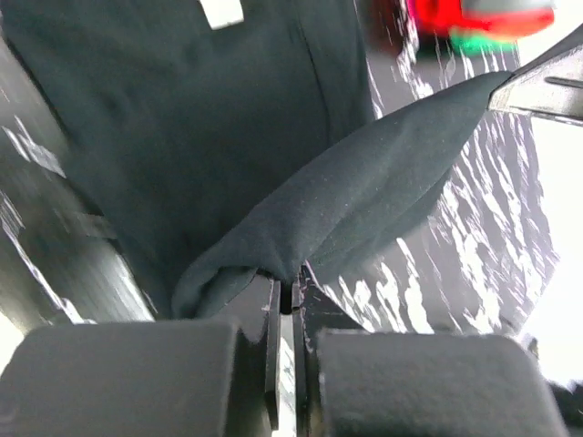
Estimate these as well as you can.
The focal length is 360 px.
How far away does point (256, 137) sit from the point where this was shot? Its depth is about 287 millimetres.
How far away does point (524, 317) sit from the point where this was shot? Its depth is about 608 millimetres.
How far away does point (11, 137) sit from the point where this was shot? Its depth is about 198 millimetres.
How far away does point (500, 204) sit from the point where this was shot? Its depth is about 536 millimetres.
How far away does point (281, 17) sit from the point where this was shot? Its depth is about 296 millimetres.
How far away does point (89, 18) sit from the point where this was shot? Its depth is about 216 millimetres.
